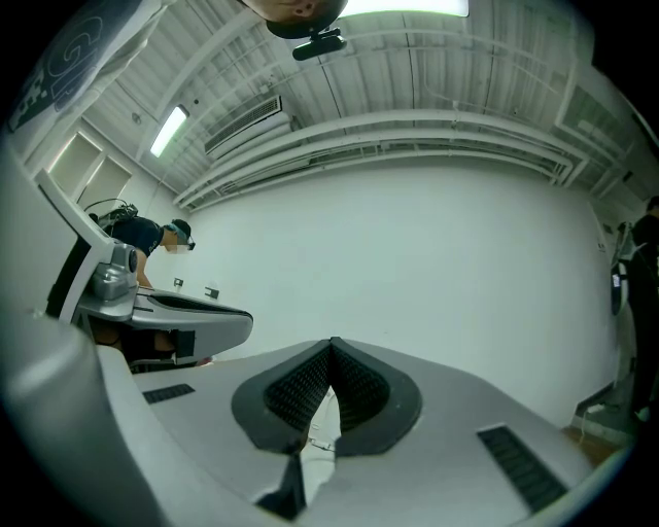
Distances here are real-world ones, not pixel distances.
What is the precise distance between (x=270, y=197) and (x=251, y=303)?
1238mm

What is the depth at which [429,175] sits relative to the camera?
1.14m

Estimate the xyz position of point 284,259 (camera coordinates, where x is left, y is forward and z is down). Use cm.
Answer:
(39.2, 128.8, -2.9)

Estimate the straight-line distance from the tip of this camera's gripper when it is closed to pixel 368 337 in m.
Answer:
0.89

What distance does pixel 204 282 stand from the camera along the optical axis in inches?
63.19

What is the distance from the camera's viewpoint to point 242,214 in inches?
70.73

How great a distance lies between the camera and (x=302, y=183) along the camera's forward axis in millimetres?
1610

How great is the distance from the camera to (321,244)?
48.01 inches

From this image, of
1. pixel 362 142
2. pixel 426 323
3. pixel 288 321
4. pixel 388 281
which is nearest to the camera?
pixel 426 323

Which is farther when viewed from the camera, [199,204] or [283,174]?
[199,204]

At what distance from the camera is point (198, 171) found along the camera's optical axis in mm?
1862

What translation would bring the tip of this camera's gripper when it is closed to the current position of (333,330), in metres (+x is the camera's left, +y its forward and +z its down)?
(-0.021, 0.844, 0.382)

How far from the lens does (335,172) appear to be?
1508 millimetres

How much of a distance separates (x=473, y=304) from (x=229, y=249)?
7.456 ft

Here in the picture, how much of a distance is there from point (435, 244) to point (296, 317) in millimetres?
1090

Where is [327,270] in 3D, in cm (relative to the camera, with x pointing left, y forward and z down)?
(2.1, 112.1, 5.0)

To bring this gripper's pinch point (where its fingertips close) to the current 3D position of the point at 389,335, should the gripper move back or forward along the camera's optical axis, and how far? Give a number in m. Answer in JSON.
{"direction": "forward", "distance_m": 0.729}

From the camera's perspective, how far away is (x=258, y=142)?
1.30m

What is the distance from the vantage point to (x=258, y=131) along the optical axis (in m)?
1.21

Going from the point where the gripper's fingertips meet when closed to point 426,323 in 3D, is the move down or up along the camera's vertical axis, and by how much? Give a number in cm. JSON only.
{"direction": "down", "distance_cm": 29.9}

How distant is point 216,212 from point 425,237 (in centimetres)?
284.9

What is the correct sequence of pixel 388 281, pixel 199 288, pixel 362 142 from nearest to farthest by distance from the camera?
1. pixel 388 281
2. pixel 362 142
3. pixel 199 288

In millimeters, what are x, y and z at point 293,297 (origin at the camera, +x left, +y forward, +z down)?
(275, 1127, 259)

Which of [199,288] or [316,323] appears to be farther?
[199,288]

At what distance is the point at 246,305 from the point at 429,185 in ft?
6.18

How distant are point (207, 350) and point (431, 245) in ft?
3.81

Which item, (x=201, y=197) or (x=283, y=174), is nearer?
(x=283, y=174)
